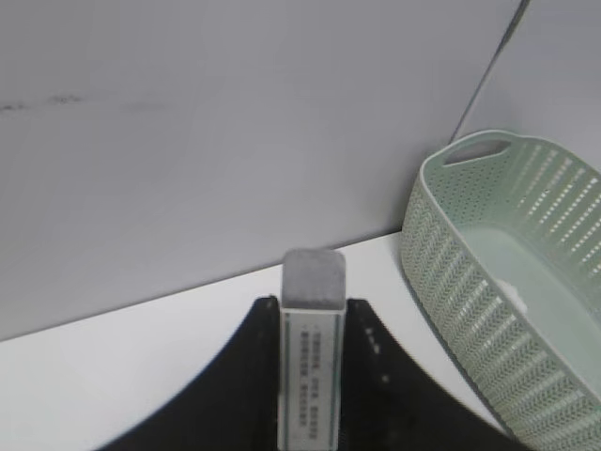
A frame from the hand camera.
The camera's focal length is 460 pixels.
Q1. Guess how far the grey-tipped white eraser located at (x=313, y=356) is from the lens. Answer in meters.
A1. 0.11 meters or so.

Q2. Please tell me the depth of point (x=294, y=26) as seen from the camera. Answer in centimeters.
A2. About 21 centimeters from the camera.

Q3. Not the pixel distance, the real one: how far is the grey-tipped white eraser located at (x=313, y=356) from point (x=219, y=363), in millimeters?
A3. Somewhere around 31 millimeters.

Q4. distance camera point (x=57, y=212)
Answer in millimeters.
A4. 226 millimeters.

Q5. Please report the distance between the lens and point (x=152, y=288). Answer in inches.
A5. Roughly 12 inches.

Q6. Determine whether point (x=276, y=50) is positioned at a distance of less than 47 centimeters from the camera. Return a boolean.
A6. True

